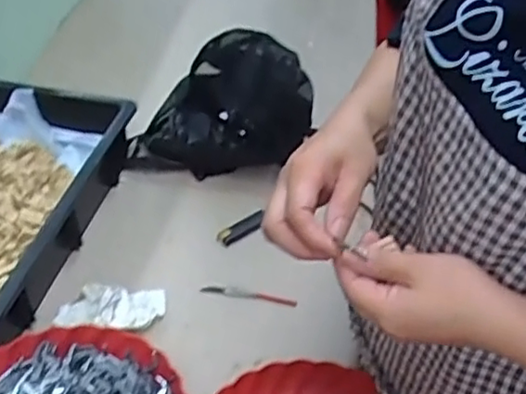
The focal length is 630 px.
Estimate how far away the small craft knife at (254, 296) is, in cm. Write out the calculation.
Edge pixels: (201, 287), (297, 302)
Actual span across the line of sight ≈ 12.2 cm
Span in pixels = √((297 − 201)² + (302 − 287)²) = 97 px
Distance = focal length × actual span ÷ span in pixels = 630 × 12.2 ÷ 97 = 79.2 cm
